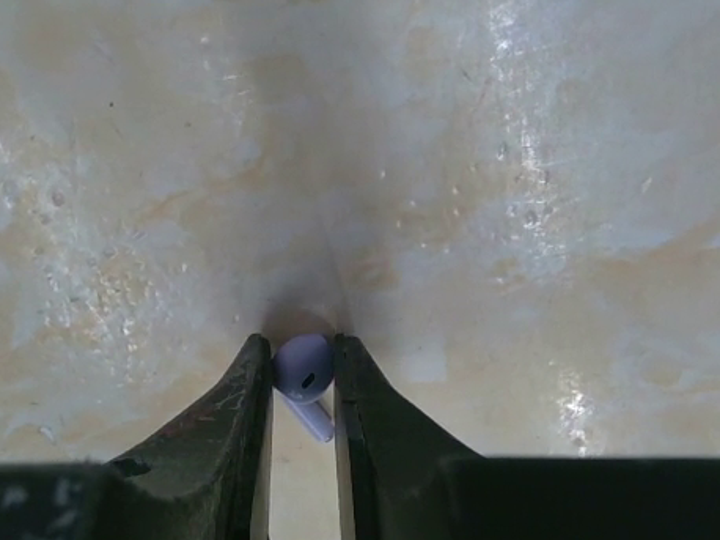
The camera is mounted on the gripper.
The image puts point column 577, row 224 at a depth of 0.137 m.
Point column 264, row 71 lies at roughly 0.121 m from the camera.
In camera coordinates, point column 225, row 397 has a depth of 0.101 m.
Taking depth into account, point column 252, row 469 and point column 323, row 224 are 0.072 m apart.
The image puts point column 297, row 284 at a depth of 0.144 m.
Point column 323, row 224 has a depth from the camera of 0.136 m.
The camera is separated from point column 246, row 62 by 0.120 m.
